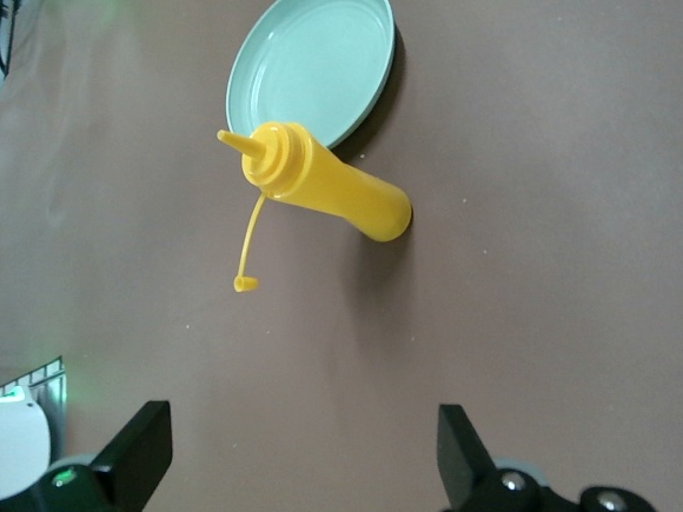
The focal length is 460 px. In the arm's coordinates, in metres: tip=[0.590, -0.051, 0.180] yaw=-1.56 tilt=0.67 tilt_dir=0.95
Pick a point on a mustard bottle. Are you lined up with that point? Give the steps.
Mustard bottle: pixel (323, 186)
Spot straight below the gripper: (465, 390)
Gap right in the picture ≈ -0.042 m
Gap up in the picture ≈ 0.122 m
Picture right, in the arm's axes = (cos(yaw), sin(yaw)) = (cos(-1.56), sin(-1.56)) = (0.011, -1.000)
Picture up, in the arm's axes = (-sin(yaw), cos(yaw)) = (1.000, 0.011)
Move = gap right × picture right + gap up × picture up = -0.042 × (0.011, -1.000) + 0.122 × (1.000, 0.011) = (0.122, 0.043) m
Target = tip + move = (0.590, -0.051) + (0.122, 0.043) = (0.712, -0.008) m
Distance to move = √(0.122² + 0.043²) = 0.129 m
Lined up (within 0.02 m)? 0.129 ≥ 0.02, so no
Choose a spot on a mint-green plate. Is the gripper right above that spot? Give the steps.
Mint-green plate: pixel (311, 59)
Spot straight below the gripper: (465, 390)
Gap right in the picture ≈ -0.128 m
Gap up in the picture ≈ 0.317 m
Picture right, in the arm's axes = (cos(yaw), sin(yaw)) = (cos(-1.56), sin(-1.56)) = (0.011, -1.000)
Picture up, in the arm's axes = (-sin(yaw), cos(yaw)) = (1.000, 0.011)
Move = gap right × picture right + gap up × picture up = -0.128 × (0.011, -1.000) + 0.317 × (1.000, 0.011) = (0.316, 0.131) m
Target = tip + move = (0.590, -0.051) + (0.316, 0.131) = (0.906, 0.080) m
Distance to move = √(0.316² + 0.131²) = 0.342 m
Lined up (within 0.02 m)? 0.342 ≥ 0.02, so no
